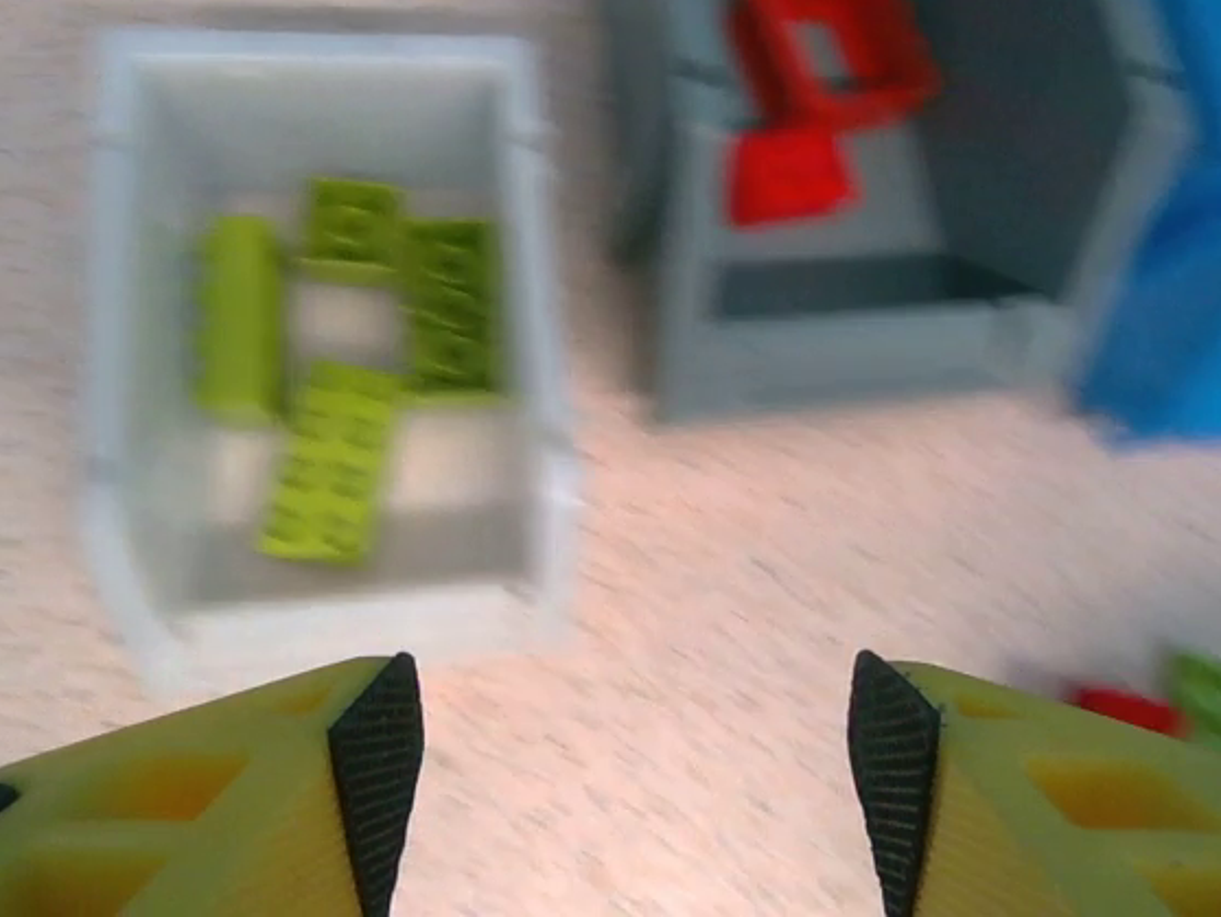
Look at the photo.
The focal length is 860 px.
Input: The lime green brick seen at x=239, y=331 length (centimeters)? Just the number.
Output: 6.6
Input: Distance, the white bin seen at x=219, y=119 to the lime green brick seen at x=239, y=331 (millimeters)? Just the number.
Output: 65
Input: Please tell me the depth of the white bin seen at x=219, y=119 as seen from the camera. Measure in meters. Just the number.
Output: 0.258
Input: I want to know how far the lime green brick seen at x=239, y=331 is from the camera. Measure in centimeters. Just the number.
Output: 26.1
